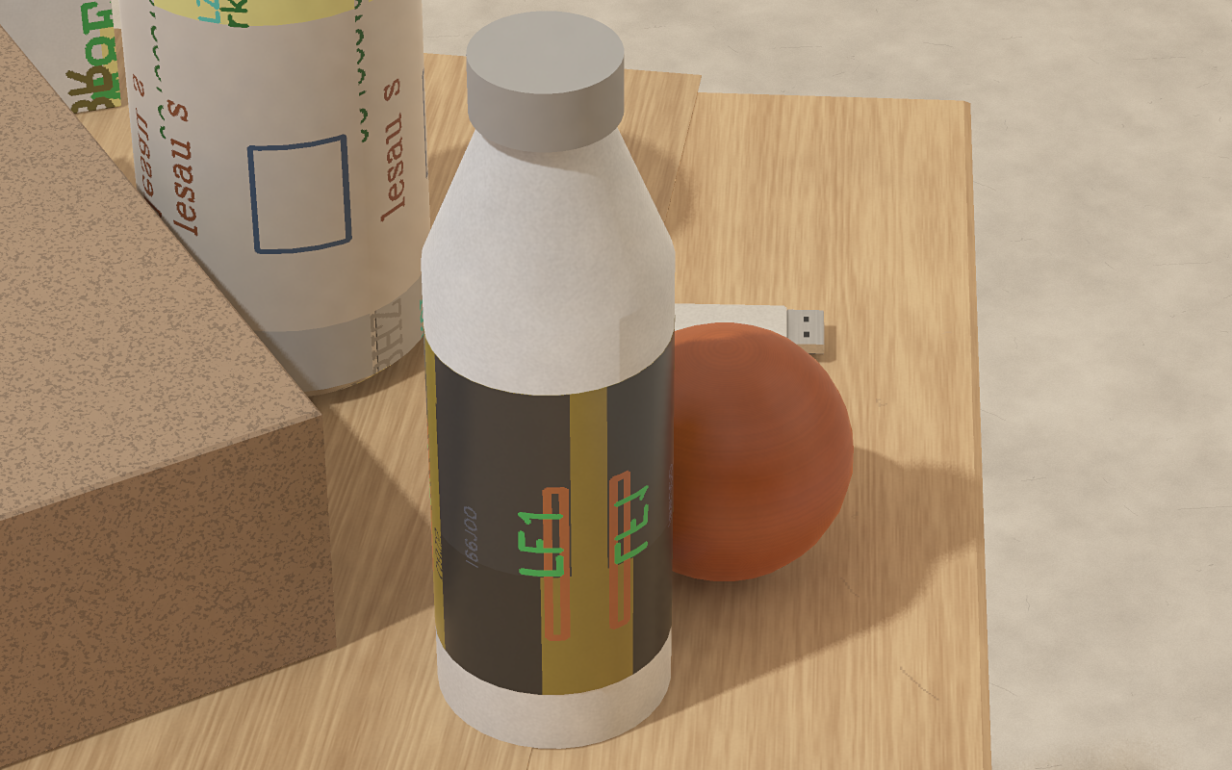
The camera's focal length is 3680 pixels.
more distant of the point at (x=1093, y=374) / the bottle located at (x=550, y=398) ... the point at (x=1093, y=374)
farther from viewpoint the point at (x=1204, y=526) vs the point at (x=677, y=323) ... the point at (x=1204, y=526)
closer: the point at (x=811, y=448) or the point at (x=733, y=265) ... the point at (x=811, y=448)
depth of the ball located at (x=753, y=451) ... 0.777 m
